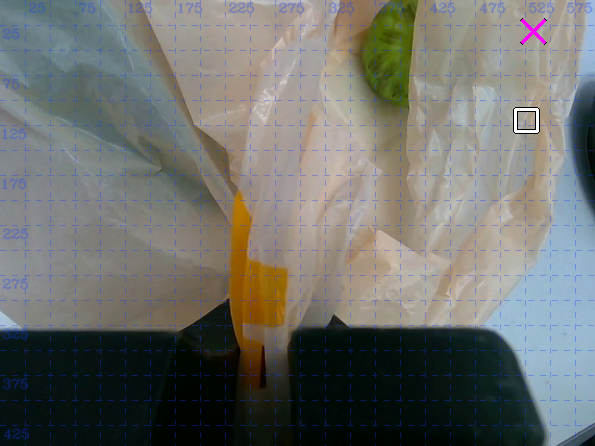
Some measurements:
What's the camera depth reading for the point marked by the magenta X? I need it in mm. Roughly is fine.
199
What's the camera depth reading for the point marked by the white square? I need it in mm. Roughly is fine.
217
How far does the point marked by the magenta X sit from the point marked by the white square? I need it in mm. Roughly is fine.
48
